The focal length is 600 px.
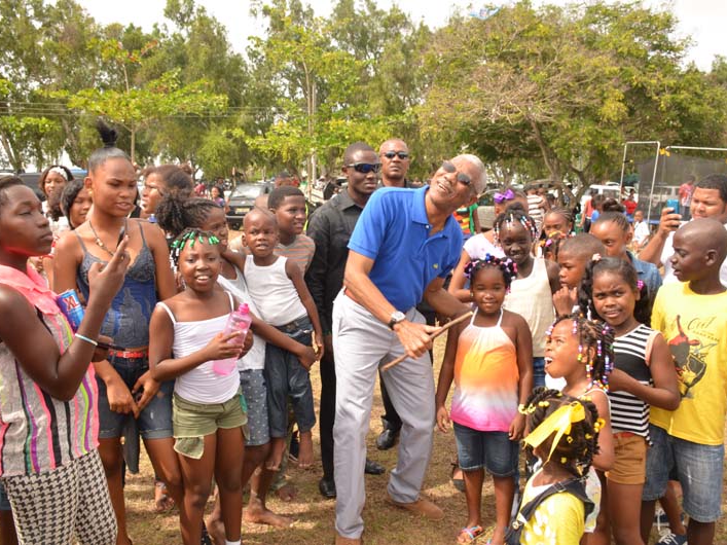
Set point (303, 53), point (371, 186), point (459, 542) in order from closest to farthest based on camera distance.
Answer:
point (459, 542) < point (371, 186) < point (303, 53)

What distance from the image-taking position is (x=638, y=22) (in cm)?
2028

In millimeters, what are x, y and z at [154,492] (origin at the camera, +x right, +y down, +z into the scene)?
(-1440, 1514, 4128)

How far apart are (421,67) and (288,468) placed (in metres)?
24.3

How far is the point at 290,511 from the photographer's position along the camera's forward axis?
393cm

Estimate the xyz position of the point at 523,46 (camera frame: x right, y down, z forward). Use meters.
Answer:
(5.25, -7.39, 19.77)

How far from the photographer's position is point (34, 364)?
199cm

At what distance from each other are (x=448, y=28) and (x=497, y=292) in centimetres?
1990

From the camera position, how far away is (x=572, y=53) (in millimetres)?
19177

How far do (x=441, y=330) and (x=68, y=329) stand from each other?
5.42 feet

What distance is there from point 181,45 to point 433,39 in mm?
20682

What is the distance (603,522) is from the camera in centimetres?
301

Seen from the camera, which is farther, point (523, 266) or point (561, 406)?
point (523, 266)

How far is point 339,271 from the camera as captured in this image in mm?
4193

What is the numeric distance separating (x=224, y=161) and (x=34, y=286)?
33.9m

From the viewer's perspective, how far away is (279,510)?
395 cm

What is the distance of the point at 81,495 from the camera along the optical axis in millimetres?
2278

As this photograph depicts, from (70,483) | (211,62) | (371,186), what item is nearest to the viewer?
(70,483)

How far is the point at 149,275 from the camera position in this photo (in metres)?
3.01

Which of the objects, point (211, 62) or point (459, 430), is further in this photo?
point (211, 62)

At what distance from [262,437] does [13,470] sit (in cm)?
156

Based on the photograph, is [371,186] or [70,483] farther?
[371,186]

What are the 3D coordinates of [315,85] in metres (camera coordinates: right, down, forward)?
(-1.80, -6.95, 22.35)
